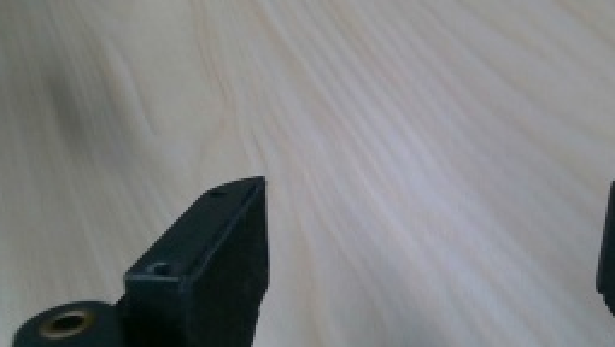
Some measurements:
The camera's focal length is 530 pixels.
- the surface at (461, 56) depth (from camera): 20.1 centimeters.
- the surface at (411, 133)/the surface at (560, 307) farther from lens: The surface at (411, 133).
- range to the surface at (8, 319): 16.4 centimeters.
- the surface at (539, 336)/the surface at (109, 242) farther from lens: The surface at (109, 242).
- the surface at (514, 340) z-depth: 13.7 centimeters.
